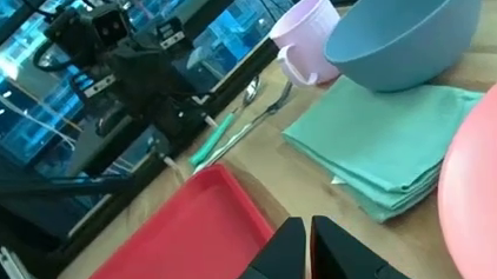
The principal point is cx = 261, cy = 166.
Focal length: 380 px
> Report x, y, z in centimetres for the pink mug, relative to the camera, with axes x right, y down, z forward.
[4.0, -15.9, 44.3]
